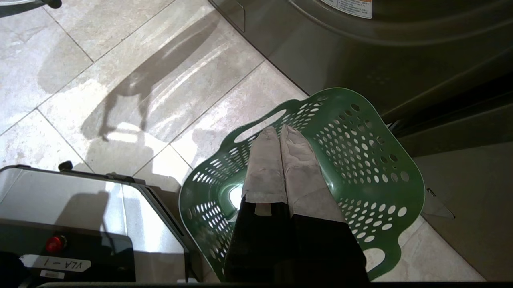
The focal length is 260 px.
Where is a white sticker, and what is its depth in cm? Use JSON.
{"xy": [34, 261], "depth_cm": 44.9}
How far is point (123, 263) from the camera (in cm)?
46.0
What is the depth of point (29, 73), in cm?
75.3
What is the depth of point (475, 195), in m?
0.50
